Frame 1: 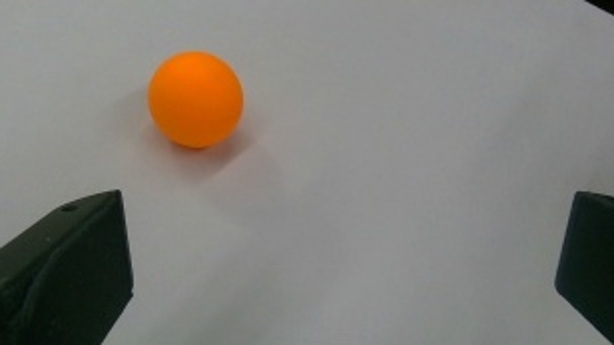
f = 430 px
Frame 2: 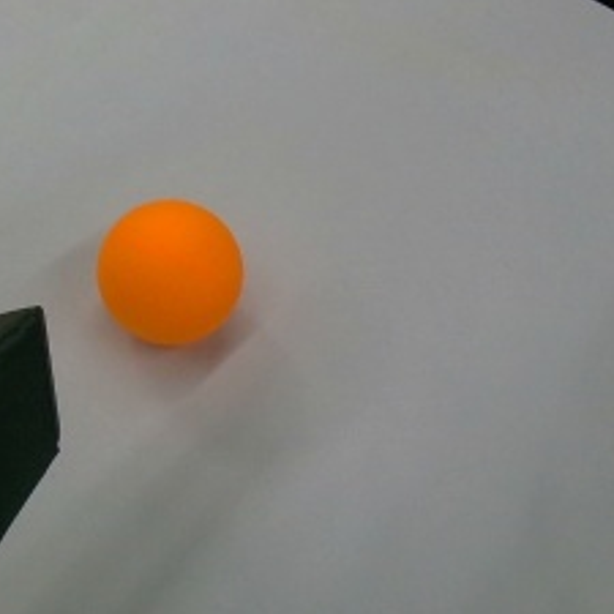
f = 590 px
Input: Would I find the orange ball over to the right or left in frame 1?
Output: left
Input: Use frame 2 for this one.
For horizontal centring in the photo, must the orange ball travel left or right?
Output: right
